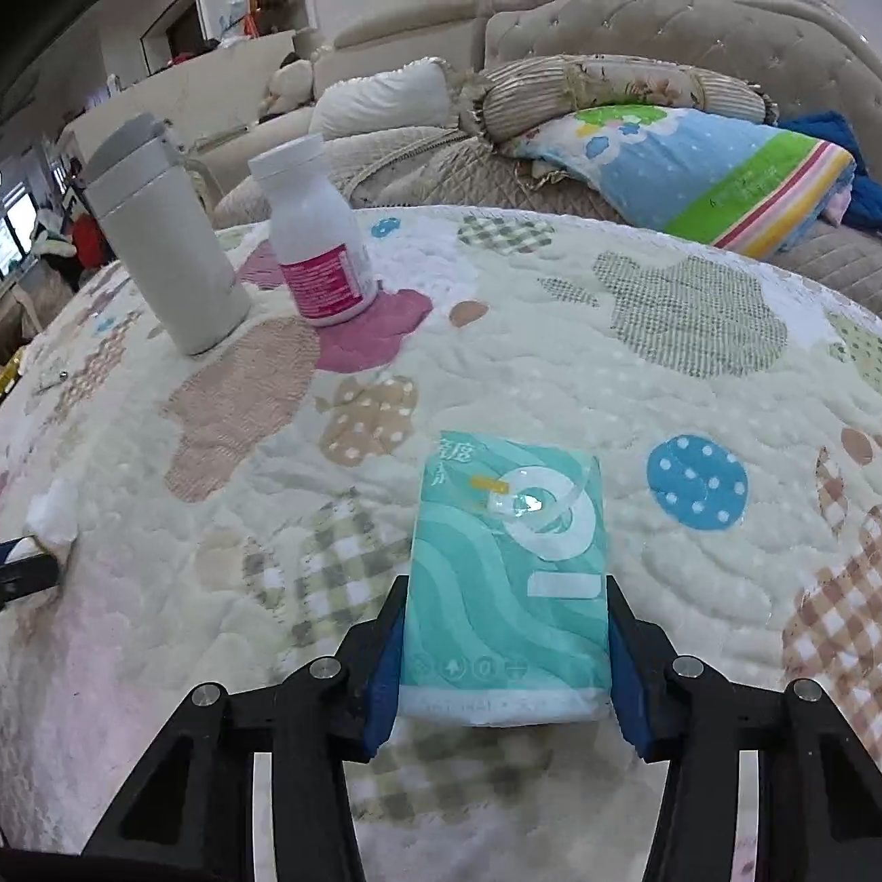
- For my lab report, what is the width of the teal tissue pack? Roughly is fine.
- 0.05 meters
- distance from camera to the teal tissue pack? Roughly is fine.
- 0.10 meters
